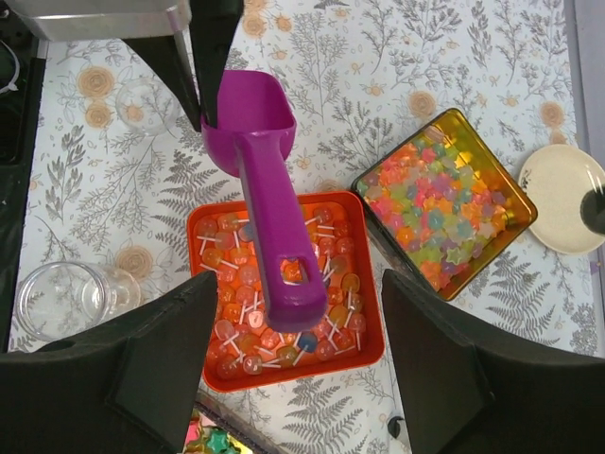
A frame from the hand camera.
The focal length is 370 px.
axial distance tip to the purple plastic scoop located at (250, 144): 8.1 cm.
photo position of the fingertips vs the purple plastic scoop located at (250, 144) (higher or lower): Lower.
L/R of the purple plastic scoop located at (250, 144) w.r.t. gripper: Left.
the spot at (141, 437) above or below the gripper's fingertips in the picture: Below.
